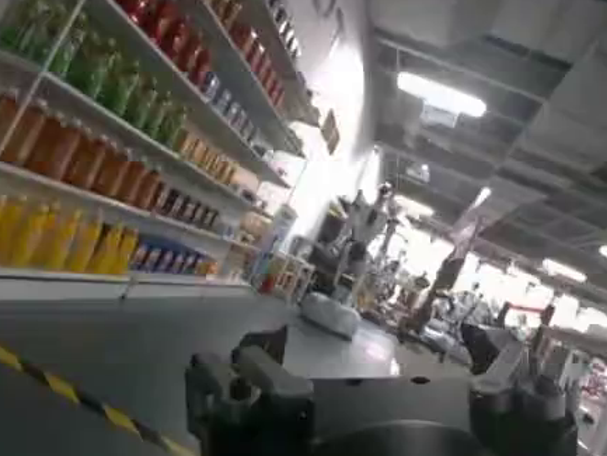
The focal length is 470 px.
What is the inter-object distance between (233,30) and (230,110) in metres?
0.589

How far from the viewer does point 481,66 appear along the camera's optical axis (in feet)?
20.503

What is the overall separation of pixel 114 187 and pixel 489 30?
5510mm

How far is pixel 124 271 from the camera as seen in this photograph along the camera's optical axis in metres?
2.277

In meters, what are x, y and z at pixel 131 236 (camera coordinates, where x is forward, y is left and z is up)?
(2.226, 0.782, -0.038)

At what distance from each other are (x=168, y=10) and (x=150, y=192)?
847 millimetres

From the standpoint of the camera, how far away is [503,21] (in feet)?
17.874

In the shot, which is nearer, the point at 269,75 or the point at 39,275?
the point at 39,275

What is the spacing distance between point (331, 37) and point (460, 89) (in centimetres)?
301.9

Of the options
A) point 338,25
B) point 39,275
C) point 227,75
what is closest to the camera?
point 39,275

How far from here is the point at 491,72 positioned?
6194 mm

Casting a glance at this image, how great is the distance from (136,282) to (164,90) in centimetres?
96.6

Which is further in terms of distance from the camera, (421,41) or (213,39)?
(421,41)

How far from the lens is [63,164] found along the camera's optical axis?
1658 mm

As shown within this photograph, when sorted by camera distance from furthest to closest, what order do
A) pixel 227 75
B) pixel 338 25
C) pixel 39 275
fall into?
pixel 338 25, pixel 227 75, pixel 39 275

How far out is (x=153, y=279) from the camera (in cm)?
262.7

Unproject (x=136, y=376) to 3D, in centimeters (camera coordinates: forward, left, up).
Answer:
(143.8, 49.0, -44.0)

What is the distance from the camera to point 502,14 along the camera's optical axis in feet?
17.449

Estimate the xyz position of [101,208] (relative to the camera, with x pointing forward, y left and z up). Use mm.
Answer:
(2035, 833, 82)

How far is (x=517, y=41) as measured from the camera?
18.598 feet

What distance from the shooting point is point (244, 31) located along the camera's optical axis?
2.516 metres

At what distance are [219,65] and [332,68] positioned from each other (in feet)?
10.955
